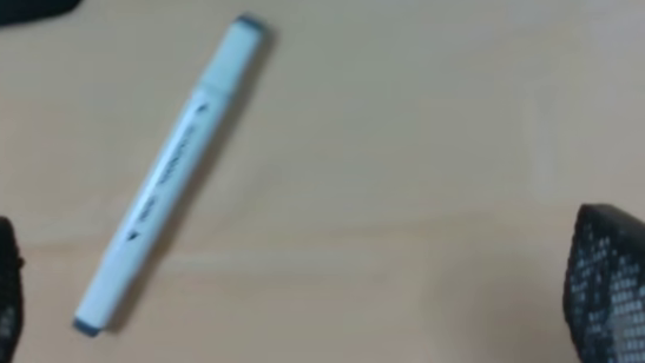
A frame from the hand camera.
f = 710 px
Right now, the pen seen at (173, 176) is 18.2 centimetres from the gripper tips.
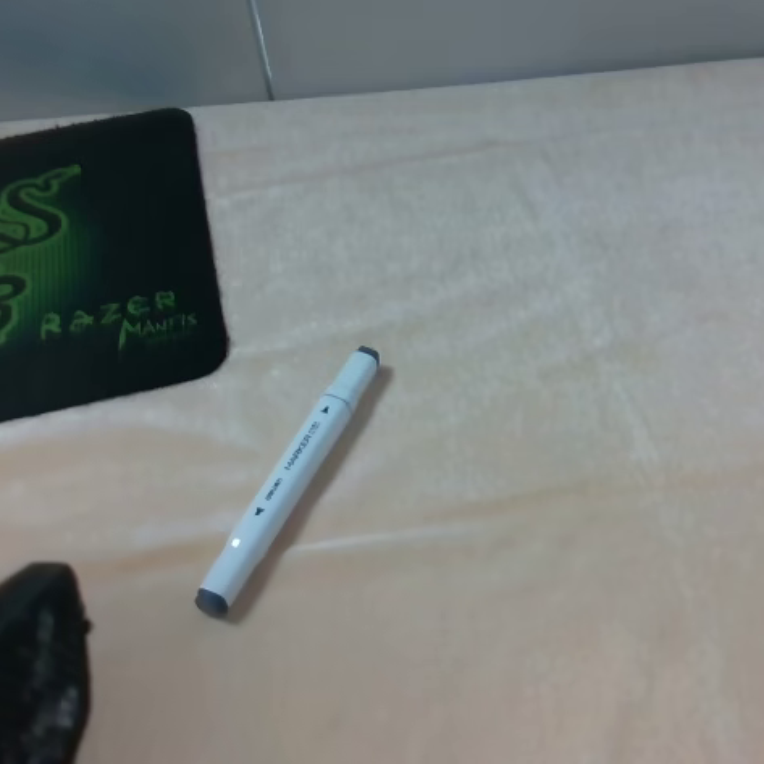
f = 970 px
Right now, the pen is 31.1 centimetres from the gripper tips.
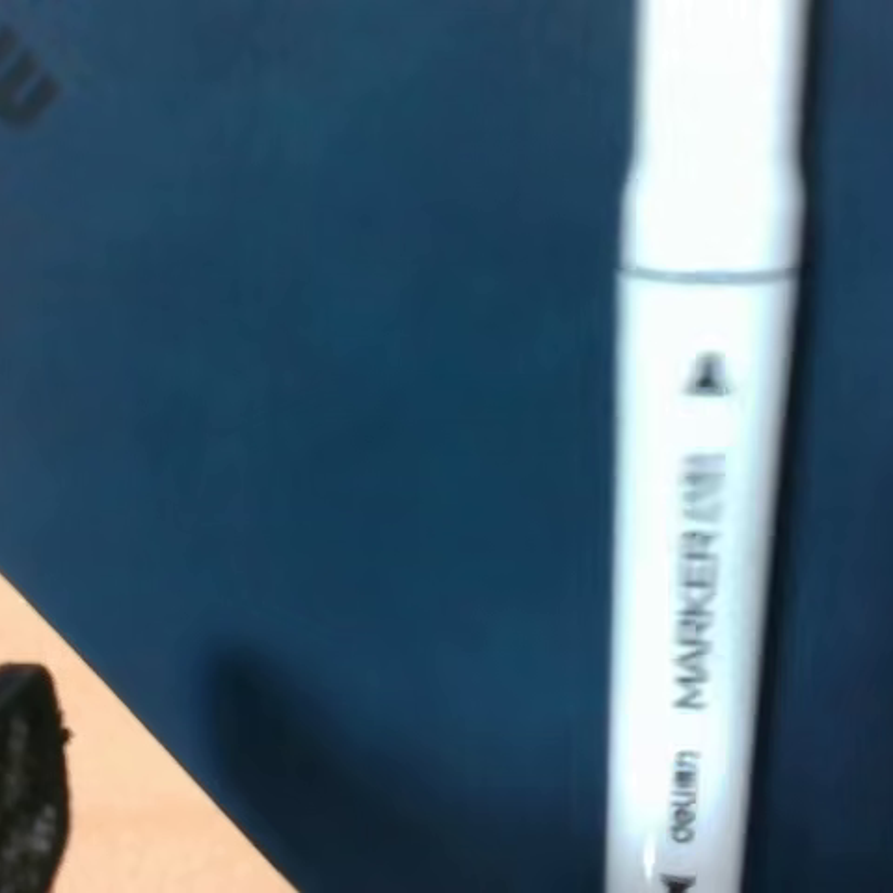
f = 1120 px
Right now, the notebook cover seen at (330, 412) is 4.4 centimetres from the gripper tips.
